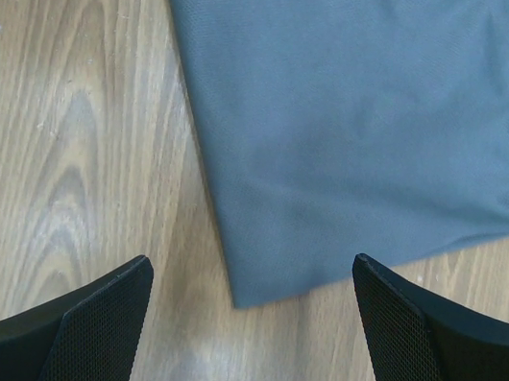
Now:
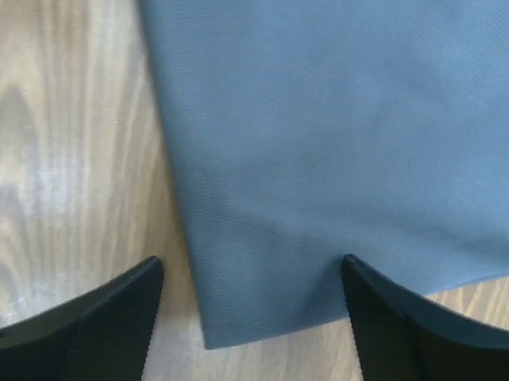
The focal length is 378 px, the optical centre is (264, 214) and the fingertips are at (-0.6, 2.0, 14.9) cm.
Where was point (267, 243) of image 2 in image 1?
[282, 212]
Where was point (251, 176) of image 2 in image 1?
[265, 158]
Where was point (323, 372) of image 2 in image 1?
[330, 328]
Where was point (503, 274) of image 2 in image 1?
[482, 238]
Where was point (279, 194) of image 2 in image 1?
[289, 172]
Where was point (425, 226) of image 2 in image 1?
[411, 198]
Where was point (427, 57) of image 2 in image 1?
[396, 63]
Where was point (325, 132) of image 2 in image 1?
[321, 124]
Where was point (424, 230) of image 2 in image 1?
[410, 201]
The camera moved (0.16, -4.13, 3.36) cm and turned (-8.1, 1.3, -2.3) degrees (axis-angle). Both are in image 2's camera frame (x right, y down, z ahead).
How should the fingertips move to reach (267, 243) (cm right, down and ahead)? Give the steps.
Match in image 1: (282, 212)
Lens distortion: small
Without the rotation = (282, 212) rotated by (8.1, -1.3, 2.3) degrees = (275, 159)
Parallax in y = 159 - 243 = -84 px
Pixels from centre = 159 - 214 = -55 px
Depth = (focal length * move down - pixels from centre * move ahead) / parallax = (378 * (-4.13) - (-55) * 3.36) / (-84) = (-1561.14 - (-184.8)) / (-84) = -1376.34 / (-84) = 16.4 cm
Right of the camera = (x - centre x) * depth / focal length = (267 - 264) * 16.4 / 378 = 0.1 cm
Down from the camera = (y - centre y) * depth / focal length = (243 - 214) * 16.4 / 378 = 1.3 cm
From the fingertips = (right, down, depth) - fingertips = (0.1, 1.3, 16.4) - (-0.6, 2.0, 14.9) = (0.7, -0.7, 1.5) cm
Would the fingertips close on that exact spot? maybe
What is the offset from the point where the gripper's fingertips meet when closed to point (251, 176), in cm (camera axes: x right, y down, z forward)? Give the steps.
Match in image 1: (265, 158)
Lens distortion: small
Without the rotation = (265, 158) rotated by (8.1, -1.3, 2.3) degrees = (260, 102)
Parallax in y = 102 - 176 = -74 px
Pixels from centre = 102 - 214 = -112 px
Depth = (focal length * move down - pixels from centre * move ahead) / parallax = (378 * (-4.13) - (-112) * 3.36) / (-74) = (-1561.14 - (-376.32)) / (-74) = -1184.82 / (-74) = 16.0 cm
Right of the camera = (x - centre x) * depth / focal length = (251 - 264) * 16.0 / 378 = -0.6 cm
Down from the camera = (y - centre y) * depth / focal length = (176 - 214) * 16.0 / 378 = -1.6 cm
From the fingertips = (right, down, depth) - fingertips = (-0.6, -1.6, 16.0) - (-0.6, 2.0, 14.9) = (0.0, -3.6, 1.1) cm
Would the fingertips close on that exact spot? no
